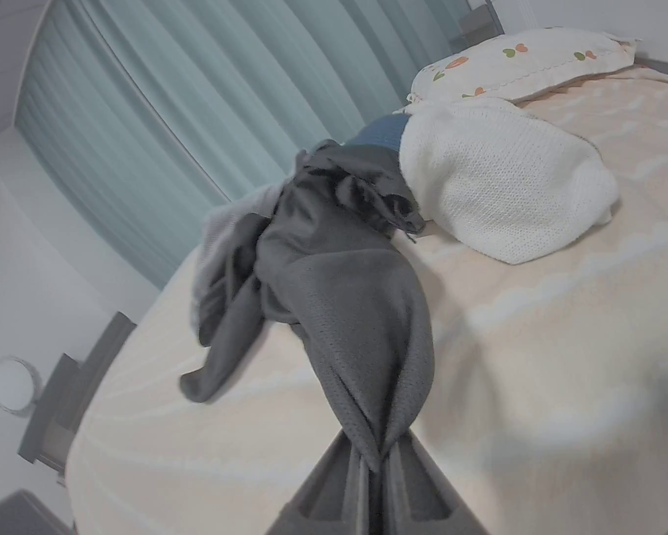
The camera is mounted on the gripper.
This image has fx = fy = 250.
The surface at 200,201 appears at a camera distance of 170.7 centimeters.
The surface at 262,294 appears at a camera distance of 26.9 centimeters.
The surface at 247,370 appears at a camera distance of 24.6 centimeters.
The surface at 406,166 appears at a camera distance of 15.9 centimeters.
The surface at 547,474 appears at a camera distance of 5.9 centimeters.
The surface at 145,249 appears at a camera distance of 213.7 centimeters.
